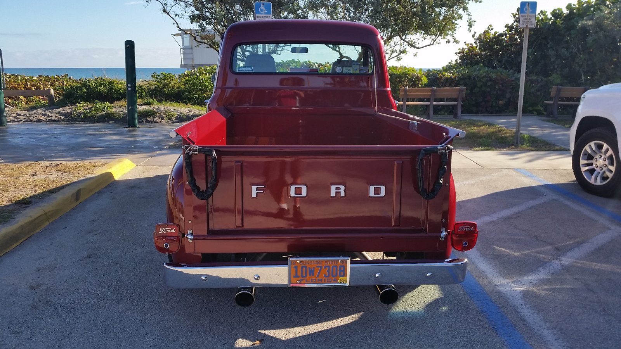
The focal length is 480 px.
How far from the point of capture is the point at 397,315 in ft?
11.1

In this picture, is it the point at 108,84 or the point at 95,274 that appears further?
the point at 108,84

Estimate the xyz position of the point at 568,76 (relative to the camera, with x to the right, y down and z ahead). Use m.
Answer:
(8.85, -3.36, 16.48)

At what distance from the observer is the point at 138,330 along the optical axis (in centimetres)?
314

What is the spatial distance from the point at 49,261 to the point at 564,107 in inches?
601

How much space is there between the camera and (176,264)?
2.93 metres

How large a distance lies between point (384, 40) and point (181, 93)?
22.6ft

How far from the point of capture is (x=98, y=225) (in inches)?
204

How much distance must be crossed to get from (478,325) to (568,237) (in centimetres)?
228

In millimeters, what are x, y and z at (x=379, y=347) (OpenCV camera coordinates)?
(425, 1072, 2979)

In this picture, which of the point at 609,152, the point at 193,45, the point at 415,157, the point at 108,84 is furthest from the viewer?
the point at 193,45

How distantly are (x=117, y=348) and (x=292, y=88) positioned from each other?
305 cm

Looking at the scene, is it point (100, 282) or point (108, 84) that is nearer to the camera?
point (100, 282)

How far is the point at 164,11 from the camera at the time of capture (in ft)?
46.2

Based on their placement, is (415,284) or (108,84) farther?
(108,84)

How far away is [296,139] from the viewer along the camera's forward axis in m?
4.83

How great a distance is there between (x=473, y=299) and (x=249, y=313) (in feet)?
5.46

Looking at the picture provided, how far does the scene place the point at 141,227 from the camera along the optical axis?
5121mm

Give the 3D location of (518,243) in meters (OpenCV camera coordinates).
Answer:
(2.05, 0.68, 4.72)

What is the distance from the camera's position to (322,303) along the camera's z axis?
3.57 meters

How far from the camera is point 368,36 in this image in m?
5.29

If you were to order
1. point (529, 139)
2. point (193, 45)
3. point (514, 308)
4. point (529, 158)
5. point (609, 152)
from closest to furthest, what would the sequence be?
point (514, 308)
point (609, 152)
point (529, 158)
point (529, 139)
point (193, 45)

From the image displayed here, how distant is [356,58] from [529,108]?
460 inches
